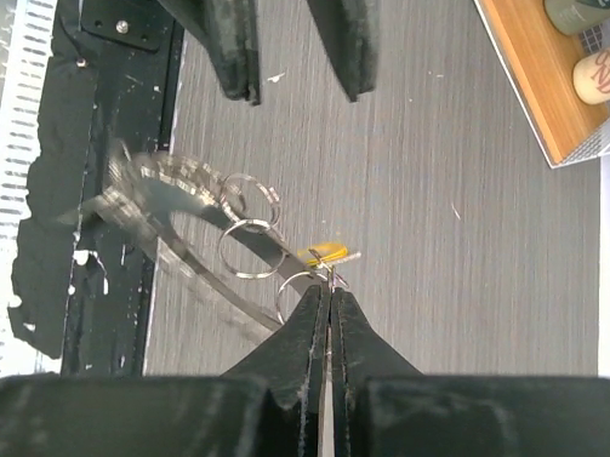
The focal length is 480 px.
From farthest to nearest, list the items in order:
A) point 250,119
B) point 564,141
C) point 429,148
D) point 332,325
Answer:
point 564,141
point 429,148
point 250,119
point 332,325

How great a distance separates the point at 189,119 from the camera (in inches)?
19.18

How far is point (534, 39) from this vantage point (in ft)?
2.324

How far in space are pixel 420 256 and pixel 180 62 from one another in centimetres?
35.4

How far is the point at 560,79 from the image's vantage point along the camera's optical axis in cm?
72.8

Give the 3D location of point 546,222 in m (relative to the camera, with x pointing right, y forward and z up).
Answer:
(0.370, 0.704, 0.009)

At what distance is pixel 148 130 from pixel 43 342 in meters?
0.211

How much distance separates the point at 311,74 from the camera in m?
0.551

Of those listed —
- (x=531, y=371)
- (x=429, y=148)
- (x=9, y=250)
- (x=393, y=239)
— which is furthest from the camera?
(x=531, y=371)

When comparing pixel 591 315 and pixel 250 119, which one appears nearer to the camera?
pixel 250 119

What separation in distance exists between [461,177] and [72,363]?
0.505 metres

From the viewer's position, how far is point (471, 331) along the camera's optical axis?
0.621 m

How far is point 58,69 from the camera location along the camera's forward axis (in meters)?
0.438

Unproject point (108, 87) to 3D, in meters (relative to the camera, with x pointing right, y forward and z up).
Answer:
(-0.181, 0.454, 0.130)

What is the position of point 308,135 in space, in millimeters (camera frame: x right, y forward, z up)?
(5, 543, 105)

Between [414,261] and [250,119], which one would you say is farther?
[414,261]

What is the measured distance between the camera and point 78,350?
0.423m

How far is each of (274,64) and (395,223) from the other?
23.3cm

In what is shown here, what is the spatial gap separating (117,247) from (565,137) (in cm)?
66.5

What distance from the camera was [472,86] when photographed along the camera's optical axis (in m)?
0.662

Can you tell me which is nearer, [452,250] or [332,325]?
[332,325]

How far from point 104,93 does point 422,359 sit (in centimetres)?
45.8

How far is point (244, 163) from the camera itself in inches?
19.95
